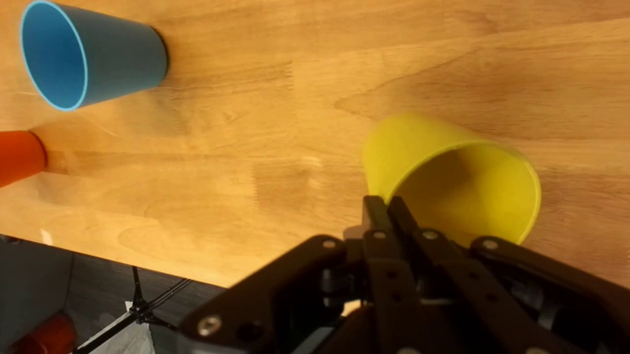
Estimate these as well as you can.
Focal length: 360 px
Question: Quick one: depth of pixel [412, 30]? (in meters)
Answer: approx. 0.228 meters

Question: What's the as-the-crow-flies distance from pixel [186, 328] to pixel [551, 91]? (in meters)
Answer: approx. 0.220 meters

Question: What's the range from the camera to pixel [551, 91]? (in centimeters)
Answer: approx. 20.5 centimeters

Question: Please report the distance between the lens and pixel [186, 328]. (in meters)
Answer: approx. 0.082 meters

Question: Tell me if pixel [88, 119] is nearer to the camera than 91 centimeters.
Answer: yes

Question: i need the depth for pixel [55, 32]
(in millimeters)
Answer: approx. 285 millimeters

